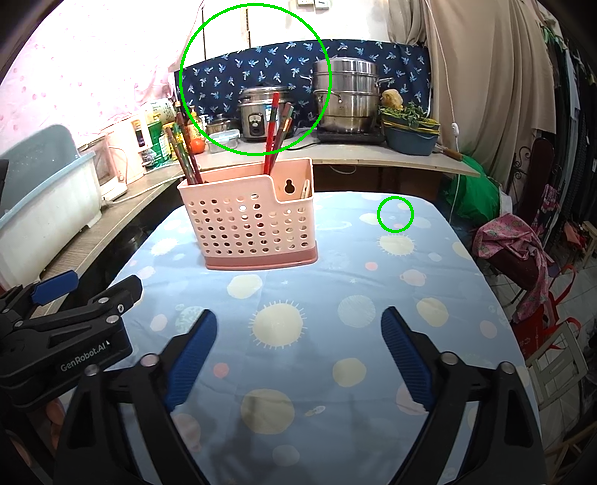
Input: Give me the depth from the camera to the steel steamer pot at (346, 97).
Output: 73 cm.
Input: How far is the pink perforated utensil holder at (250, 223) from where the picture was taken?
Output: 31 cm.
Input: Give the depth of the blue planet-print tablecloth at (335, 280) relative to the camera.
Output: 32 cm.
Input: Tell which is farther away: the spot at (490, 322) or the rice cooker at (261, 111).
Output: The rice cooker at (261, 111).
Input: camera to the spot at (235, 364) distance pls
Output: 23 cm.
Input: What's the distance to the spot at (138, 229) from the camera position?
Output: 62 cm.
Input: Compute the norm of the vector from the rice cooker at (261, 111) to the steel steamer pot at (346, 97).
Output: 37 cm.
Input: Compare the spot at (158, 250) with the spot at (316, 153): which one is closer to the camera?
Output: The spot at (158, 250).
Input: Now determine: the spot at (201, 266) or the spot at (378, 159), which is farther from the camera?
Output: The spot at (378, 159).
